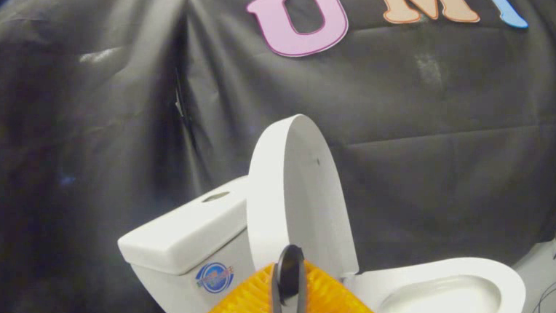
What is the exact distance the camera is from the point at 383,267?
696 millimetres

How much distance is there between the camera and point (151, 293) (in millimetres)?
223

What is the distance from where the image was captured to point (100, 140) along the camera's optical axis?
463 mm

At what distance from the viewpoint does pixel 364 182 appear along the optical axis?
0.67 m

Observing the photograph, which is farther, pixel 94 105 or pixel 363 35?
pixel 363 35

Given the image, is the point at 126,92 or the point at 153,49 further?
the point at 153,49

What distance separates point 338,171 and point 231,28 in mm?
670

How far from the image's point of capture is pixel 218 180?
2.244 feet

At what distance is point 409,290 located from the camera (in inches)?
15.32

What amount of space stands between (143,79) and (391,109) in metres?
0.69

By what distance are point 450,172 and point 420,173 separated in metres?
0.10

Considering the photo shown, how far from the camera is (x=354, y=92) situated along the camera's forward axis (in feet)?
2.08

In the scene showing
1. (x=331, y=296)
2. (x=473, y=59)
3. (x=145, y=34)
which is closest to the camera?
(x=331, y=296)

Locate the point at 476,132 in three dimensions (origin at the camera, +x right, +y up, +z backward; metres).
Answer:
(0.560, 0.097, -0.505)

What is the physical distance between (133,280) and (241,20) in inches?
37.35

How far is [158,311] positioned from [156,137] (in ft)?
1.72

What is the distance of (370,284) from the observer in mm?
443

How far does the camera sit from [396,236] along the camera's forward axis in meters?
0.66

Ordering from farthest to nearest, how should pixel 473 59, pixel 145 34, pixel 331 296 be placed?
pixel 145 34 > pixel 473 59 > pixel 331 296

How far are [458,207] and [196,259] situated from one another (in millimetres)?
725

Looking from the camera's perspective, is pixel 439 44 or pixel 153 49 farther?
pixel 153 49

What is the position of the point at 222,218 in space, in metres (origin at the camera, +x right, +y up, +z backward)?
(-0.059, -0.073, -0.239)

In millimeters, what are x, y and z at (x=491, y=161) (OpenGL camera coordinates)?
(624, 3, -492)
